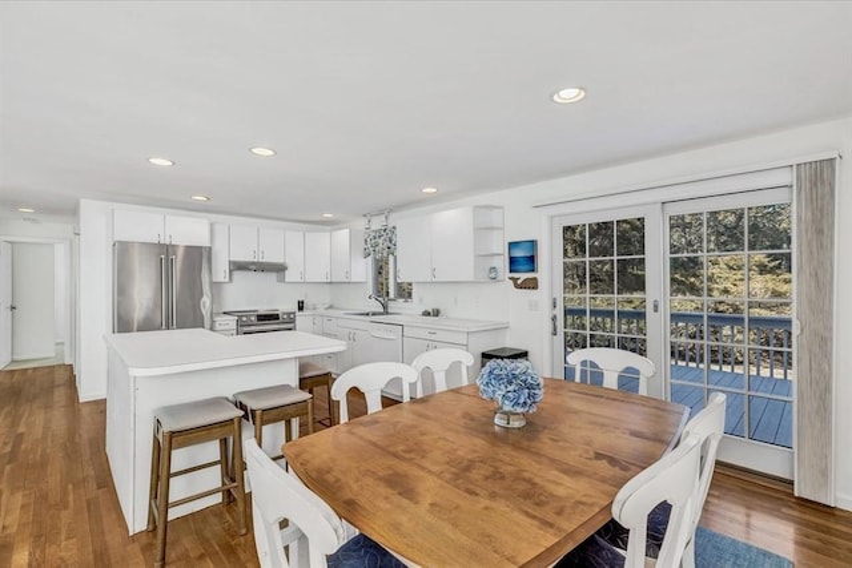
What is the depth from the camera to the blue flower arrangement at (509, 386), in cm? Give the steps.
Edge pixels: (476, 384), (543, 384)
Real size parallel to the image plane ≈ 27.5 cm
Size in pixels = 543 − 476 = 67 px
Focal length ≈ 400 px
Depth = focal length × real size ÷ size in pixels = 400 × 27.5 ÷ 67 = 164.2 cm
